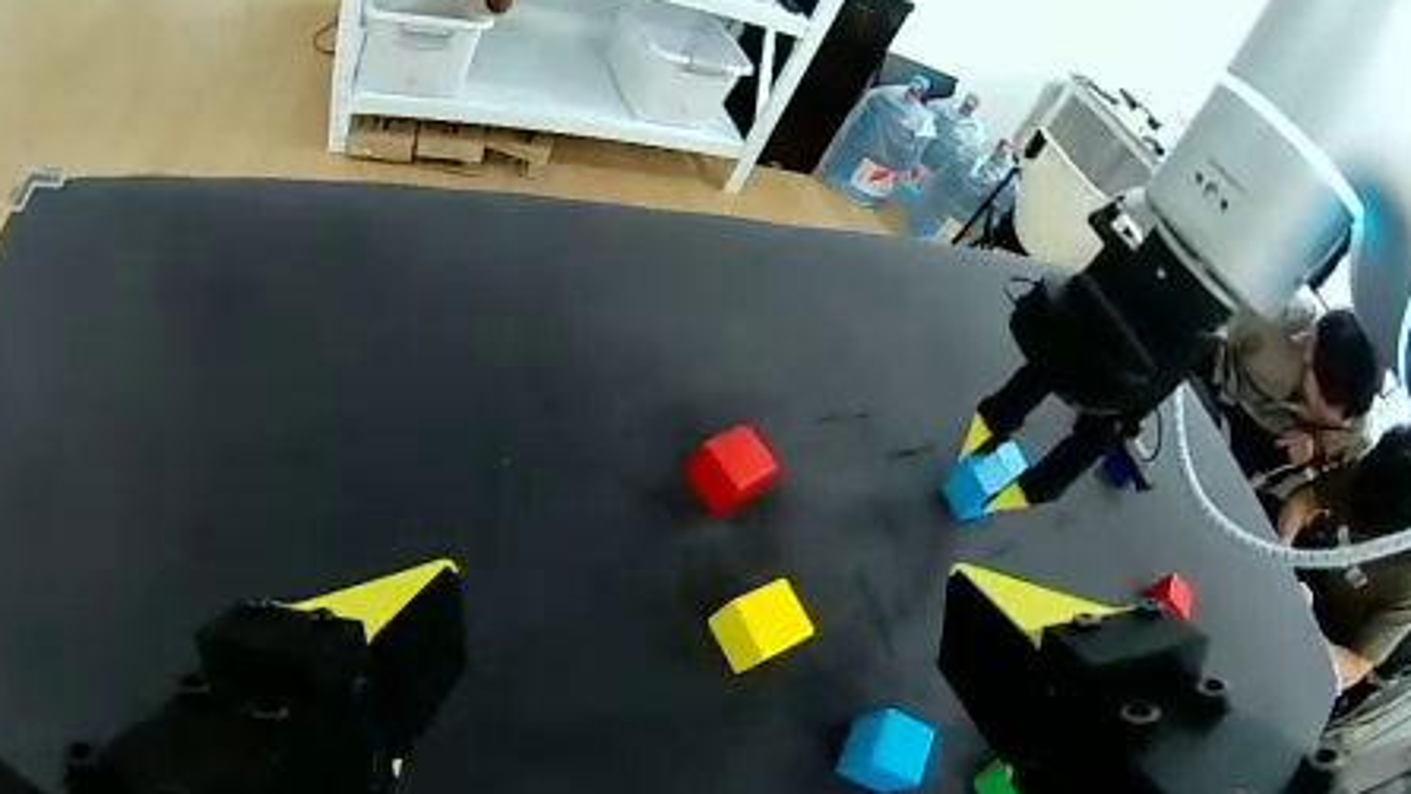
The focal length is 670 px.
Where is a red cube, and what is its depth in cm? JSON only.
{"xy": [729, 472], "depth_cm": 31.5}
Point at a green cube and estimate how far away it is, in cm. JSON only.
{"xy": [998, 792], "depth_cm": 25.5}
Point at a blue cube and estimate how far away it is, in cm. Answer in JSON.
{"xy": [884, 757], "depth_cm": 24.0}
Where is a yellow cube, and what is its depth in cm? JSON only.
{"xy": [757, 624], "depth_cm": 26.6}
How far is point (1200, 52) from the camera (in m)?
2.456
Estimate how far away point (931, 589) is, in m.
0.349
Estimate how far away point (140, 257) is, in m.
0.274
